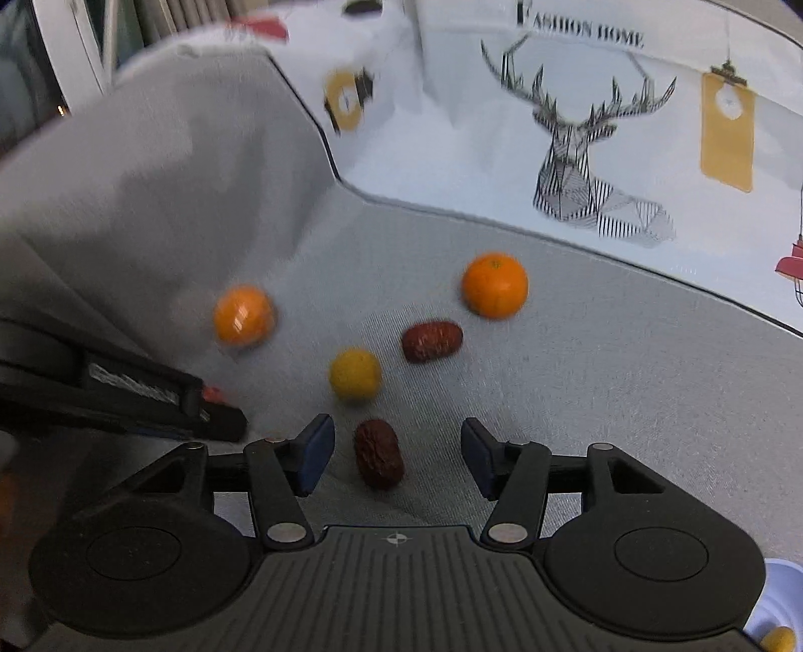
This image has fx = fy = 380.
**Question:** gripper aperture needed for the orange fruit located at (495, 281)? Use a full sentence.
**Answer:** The real-world width of the orange fruit located at (495, 281) is close to 4 cm.

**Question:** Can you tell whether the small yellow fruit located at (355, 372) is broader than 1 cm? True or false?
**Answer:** true

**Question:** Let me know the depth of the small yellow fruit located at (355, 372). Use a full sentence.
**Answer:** The depth of the small yellow fruit located at (355, 372) is 18 cm.

